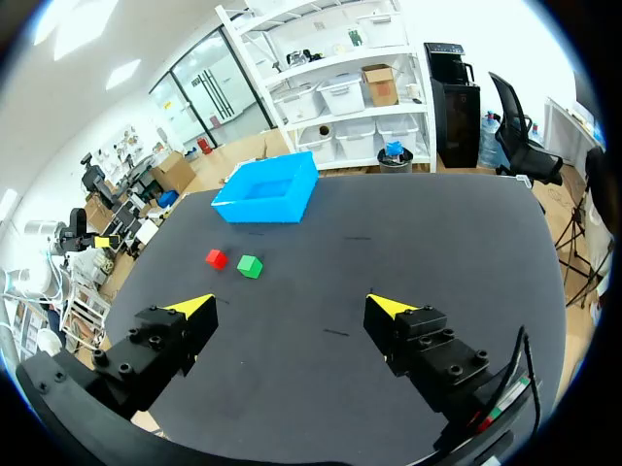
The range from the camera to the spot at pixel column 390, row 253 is 0.293 m.
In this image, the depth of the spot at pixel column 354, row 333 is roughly 0.235 m.
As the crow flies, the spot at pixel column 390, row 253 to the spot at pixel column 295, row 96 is 1.330 m.
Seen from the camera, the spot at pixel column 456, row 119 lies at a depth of 0.996 m.
